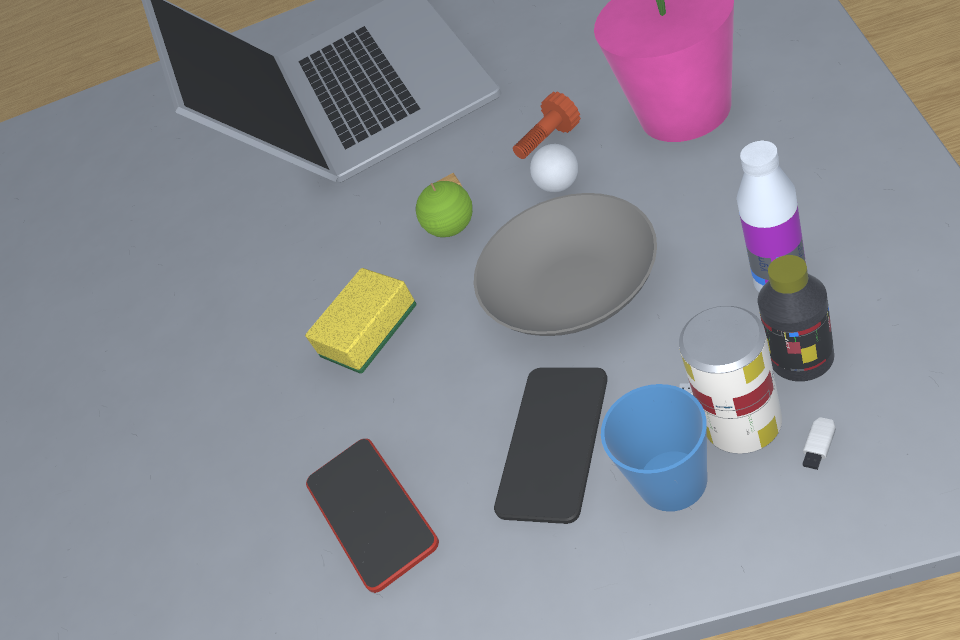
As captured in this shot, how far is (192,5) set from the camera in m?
3.267

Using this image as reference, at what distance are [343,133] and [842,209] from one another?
65.0 cm

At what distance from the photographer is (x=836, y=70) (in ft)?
3.655

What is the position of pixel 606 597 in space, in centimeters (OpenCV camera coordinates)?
(10.1, 22.1, 80.6)

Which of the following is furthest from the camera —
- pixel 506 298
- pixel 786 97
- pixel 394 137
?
pixel 394 137

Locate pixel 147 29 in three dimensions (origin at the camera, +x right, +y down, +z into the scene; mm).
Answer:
(-1071, -936, 3263)

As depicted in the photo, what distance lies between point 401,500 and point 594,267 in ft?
1.018

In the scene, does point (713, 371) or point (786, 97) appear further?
point (786, 97)

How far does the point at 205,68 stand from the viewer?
1.292 meters

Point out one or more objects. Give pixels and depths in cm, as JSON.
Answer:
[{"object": "bowl", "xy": [565, 264], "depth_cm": 105.4}, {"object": "phone", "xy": [552, 446], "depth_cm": 90.7}]

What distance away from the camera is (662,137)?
1128mm

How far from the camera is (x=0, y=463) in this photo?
45.39 inches

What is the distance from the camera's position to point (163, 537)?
1.000 meters

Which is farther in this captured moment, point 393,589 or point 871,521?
point 393,589

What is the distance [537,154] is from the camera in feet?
3.644

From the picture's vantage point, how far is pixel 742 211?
0.877 meters

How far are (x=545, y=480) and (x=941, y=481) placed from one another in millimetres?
316

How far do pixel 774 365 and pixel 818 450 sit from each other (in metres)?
0.092
